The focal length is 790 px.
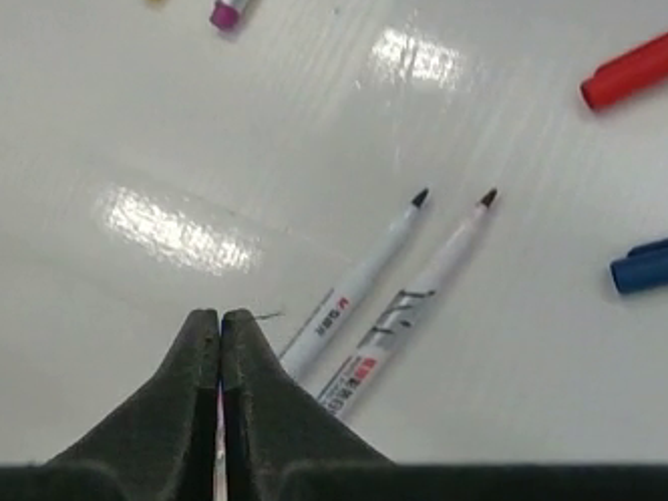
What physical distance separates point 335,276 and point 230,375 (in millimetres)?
169

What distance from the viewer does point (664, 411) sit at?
9.78 inches

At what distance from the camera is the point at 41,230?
30.0 cm

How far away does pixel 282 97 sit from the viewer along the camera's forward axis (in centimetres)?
28.9

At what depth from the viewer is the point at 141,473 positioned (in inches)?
2.89

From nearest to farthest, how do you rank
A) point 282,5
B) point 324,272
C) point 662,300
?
point 662,300 → point 324,272 → point 282,5

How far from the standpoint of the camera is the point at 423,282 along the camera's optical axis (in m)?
0.267

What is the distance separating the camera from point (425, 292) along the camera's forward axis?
26.6 centimetres

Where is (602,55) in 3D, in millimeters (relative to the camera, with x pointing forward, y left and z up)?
(270, -87, 64)

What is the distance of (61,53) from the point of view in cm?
31.3

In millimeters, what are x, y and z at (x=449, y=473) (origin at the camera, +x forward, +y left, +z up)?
(36, -5, -10)

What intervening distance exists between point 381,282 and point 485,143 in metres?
0.058

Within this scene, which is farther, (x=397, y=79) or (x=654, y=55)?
(x=397, y=79)

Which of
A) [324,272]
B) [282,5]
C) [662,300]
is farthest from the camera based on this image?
[282,5]

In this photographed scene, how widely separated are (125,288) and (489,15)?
0.162 metres

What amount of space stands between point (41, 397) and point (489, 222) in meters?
0.175

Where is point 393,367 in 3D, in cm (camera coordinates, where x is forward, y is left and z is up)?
(26.6, -1.9, -3.8)

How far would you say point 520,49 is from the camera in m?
0.276

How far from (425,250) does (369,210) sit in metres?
0.024

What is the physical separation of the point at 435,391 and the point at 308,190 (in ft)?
0.265

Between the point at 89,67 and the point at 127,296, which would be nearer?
the point at 127,296

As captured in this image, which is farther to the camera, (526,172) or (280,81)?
(280,81)

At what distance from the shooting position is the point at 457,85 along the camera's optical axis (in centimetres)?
27.8
